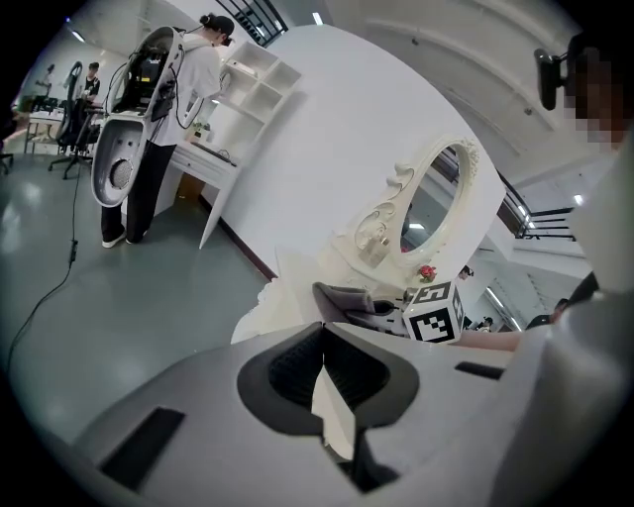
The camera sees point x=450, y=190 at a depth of 2500mm.
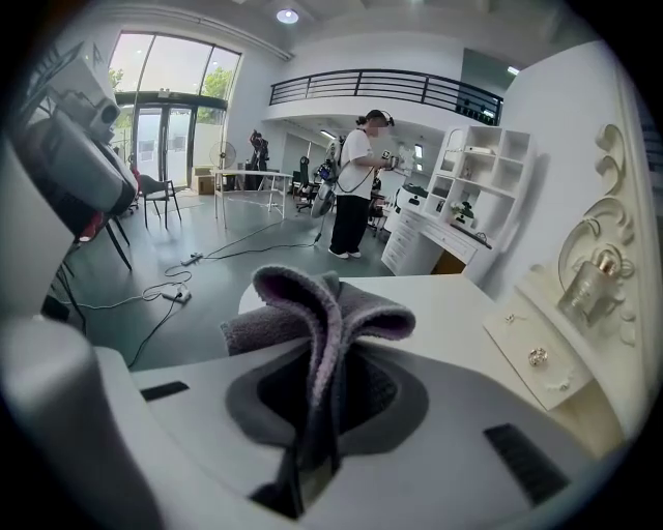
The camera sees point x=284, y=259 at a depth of 1633mm.
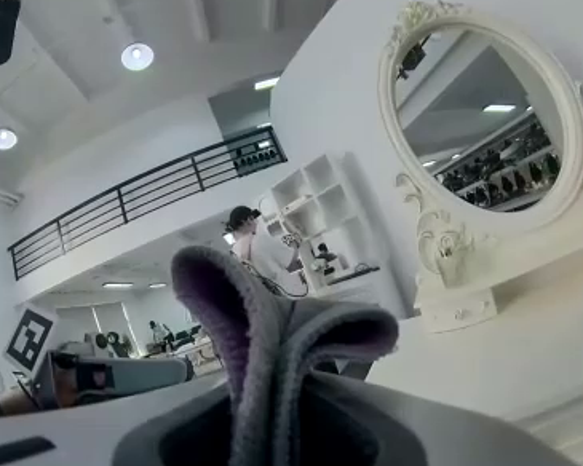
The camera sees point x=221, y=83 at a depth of 4392mm.
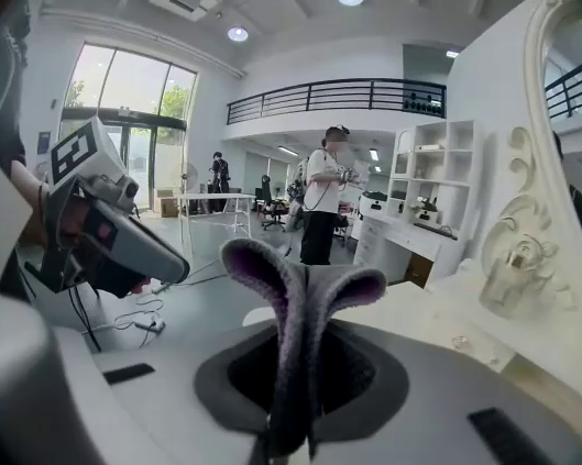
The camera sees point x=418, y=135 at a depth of 1427mm.
